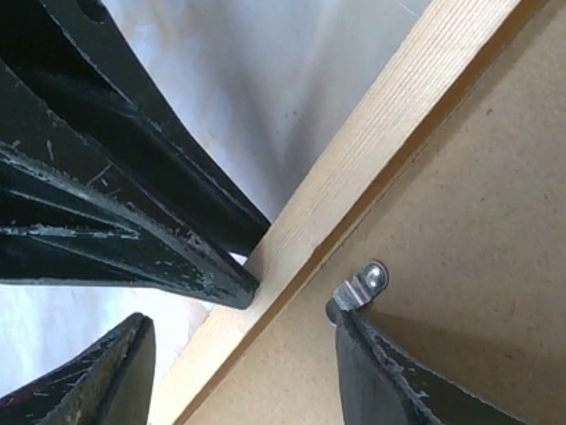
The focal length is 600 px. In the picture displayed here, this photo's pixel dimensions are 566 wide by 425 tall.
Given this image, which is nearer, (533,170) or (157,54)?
(533,170)

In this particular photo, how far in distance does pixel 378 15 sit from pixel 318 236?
5.5 centimetres

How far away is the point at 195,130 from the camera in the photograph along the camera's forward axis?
0.206 m

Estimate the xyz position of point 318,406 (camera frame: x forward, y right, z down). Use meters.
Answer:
(0.164, 0.010, 0.054)

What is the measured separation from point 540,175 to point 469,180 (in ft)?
0.048

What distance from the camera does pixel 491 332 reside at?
12.5 cm

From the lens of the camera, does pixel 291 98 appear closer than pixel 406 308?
No

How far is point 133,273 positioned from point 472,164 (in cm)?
9.2

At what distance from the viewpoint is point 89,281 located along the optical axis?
16.3 cm

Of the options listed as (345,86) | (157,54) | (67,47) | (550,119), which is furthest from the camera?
(157,54)

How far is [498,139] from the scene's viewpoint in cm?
12.0

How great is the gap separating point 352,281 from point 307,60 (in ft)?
0.201

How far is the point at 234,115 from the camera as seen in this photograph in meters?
0.190

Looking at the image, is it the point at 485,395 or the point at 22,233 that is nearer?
the point at 485,395

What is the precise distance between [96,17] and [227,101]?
5.8 centimetres

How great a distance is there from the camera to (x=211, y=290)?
160 mm

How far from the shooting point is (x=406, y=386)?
0.095 meters

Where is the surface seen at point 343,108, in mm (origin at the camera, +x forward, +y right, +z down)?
(158, 16, -27)

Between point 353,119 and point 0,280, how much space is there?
105 millimetres

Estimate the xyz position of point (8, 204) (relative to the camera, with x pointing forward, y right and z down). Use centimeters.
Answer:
(14.9, -6.9, -0.2)

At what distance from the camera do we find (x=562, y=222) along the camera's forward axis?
11.3 cm

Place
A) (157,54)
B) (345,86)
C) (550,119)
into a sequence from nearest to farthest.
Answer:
(550,119) → (345,86) → (157,54)

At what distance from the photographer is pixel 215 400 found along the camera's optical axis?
0.195 m
